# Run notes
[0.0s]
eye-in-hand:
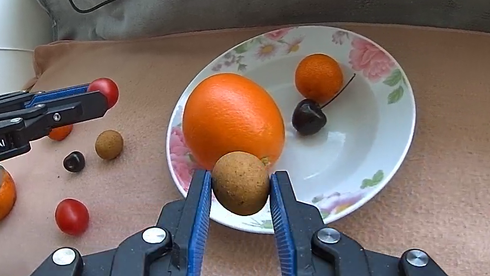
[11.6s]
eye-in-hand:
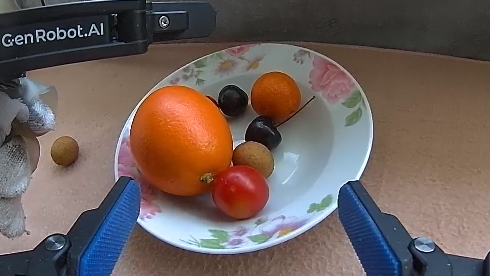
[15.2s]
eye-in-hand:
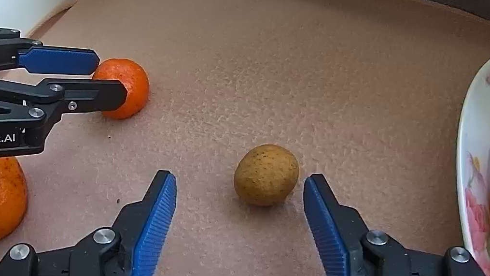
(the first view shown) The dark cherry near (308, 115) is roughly 2.4 cm across.
